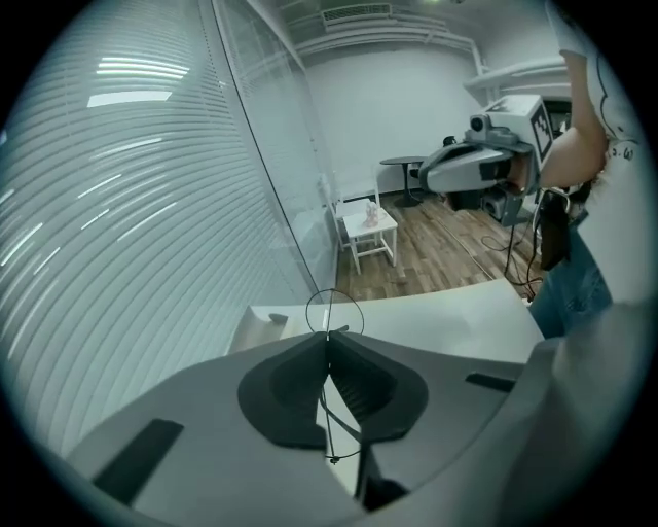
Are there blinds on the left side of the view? Yes, there are blinds covering the left side.
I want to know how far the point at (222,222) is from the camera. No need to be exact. 36 centimetres.
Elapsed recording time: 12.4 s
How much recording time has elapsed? The elapsed recording time is 12.4 s.
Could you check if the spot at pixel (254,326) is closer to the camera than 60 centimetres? yes
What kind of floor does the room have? Wood-look planks
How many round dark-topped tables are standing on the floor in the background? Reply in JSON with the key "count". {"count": 1}
